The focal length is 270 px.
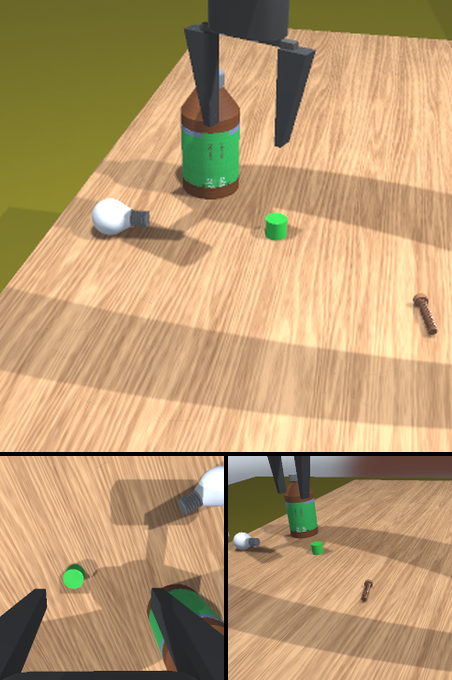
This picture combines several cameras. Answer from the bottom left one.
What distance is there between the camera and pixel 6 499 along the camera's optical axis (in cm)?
26.7

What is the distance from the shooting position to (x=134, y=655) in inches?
12.80

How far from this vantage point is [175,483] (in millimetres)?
270

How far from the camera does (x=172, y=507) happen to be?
0.28 meters

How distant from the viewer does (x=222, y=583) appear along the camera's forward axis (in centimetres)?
30.3

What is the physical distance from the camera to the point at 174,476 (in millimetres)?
268

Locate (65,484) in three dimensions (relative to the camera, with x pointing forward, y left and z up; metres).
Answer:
(0.266, 0.047, 0.084)

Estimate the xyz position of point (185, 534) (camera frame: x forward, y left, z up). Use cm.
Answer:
(28.5, -7.7, 3.5)

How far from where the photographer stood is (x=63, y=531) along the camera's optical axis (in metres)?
0.28

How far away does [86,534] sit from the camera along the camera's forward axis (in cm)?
28.1

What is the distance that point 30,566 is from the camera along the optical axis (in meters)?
0.29
